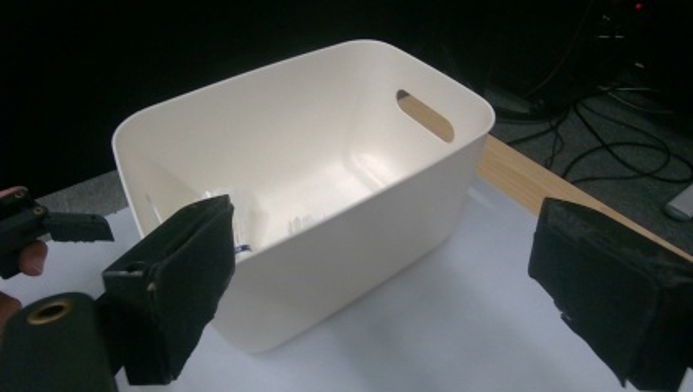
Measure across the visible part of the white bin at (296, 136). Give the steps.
Physical span ≈ 21.8 cm
Edge pixels: (254, 71), (383, 280)
Span in pixels = √((383 − 254)² + (280 − 71)²) = 246 px
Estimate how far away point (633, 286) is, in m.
0.064
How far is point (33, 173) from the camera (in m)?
1.089
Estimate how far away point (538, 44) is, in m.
1.271
